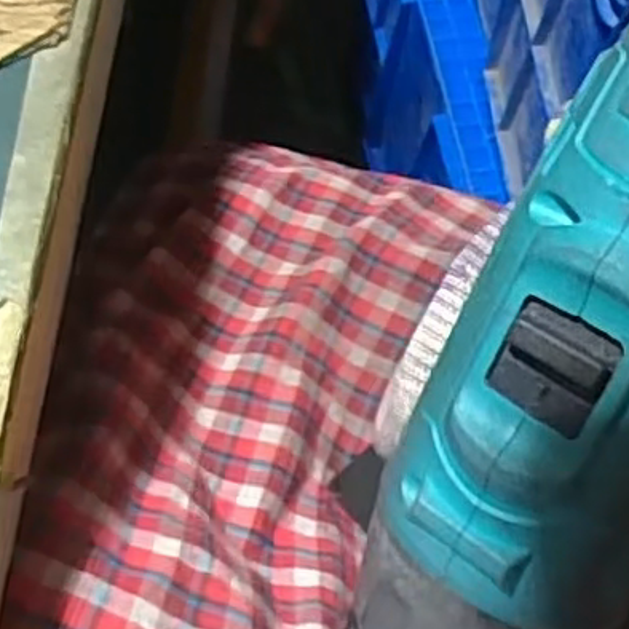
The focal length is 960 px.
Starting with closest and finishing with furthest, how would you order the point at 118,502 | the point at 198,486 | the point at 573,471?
the point at 573,471, the point at 118,502, the point at 198,486

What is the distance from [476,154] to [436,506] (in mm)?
635

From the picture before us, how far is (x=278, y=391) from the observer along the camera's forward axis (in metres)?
0.43

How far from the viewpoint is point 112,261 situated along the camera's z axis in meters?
0.47

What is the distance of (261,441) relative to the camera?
1.359 feet

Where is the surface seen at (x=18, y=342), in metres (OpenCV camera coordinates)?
(-0.084, 0.008, 0.268)

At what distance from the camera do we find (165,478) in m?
0.37

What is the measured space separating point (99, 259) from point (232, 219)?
6.9 centimetres

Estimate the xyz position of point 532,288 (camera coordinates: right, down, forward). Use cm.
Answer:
(3.8, -0.5, 17.2)

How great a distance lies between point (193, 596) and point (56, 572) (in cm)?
4.8

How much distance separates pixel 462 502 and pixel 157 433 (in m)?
0.23

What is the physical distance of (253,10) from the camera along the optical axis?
1208 mm

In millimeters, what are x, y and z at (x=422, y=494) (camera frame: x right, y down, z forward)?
(20, 33, 188)

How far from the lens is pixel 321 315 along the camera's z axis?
0.45m

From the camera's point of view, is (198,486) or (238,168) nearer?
(198,486)

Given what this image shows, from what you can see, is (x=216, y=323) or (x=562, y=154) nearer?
(x=562, y=154)

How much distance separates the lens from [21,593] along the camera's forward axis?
0.30 m

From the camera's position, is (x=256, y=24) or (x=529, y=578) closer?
(x=529, y=578)

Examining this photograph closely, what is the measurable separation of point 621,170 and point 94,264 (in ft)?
1.12

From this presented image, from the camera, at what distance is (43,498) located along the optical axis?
32.5 centimetres

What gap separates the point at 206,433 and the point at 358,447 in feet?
0.24

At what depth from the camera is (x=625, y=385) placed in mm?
166

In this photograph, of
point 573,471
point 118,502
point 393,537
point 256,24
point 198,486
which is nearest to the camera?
point 573,471
